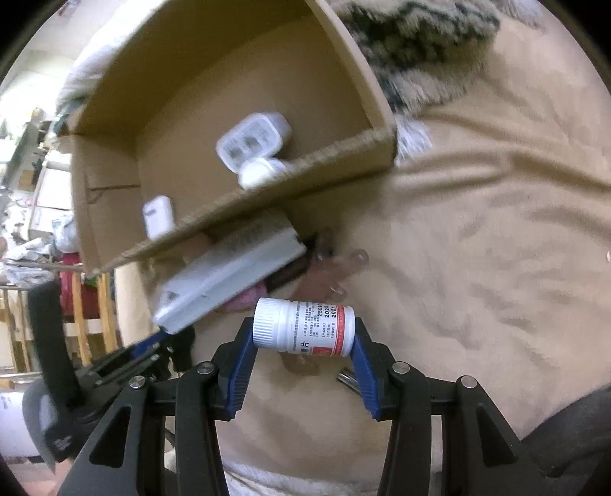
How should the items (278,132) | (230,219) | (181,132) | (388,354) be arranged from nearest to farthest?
(388,354)
(278,132)
(230,219)
(181,132)

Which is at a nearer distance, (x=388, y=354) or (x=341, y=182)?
(x=388, y=354)

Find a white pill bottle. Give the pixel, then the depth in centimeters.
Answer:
(303, 327), 10.3 centimeters

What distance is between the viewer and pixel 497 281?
0.341 ft

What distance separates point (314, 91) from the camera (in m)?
0.143

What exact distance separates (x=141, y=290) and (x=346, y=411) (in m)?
0.279

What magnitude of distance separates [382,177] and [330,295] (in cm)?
8.1

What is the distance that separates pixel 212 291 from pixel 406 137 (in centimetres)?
16.2

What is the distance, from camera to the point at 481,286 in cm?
10.9

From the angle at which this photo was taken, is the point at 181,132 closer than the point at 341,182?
No

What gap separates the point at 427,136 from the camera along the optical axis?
0.123 meters

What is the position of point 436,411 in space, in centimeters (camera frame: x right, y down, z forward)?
(4.6, 5.1, 6.0)

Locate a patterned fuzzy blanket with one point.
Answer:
(420,50)

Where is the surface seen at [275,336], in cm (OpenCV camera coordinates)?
(-1.3, 3.2, 10.2)

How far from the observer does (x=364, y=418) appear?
132 mm

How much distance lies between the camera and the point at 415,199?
0.127 metres

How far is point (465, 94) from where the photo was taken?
0.109 metres

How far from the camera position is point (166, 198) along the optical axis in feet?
0.699

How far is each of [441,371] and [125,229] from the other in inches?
12.95
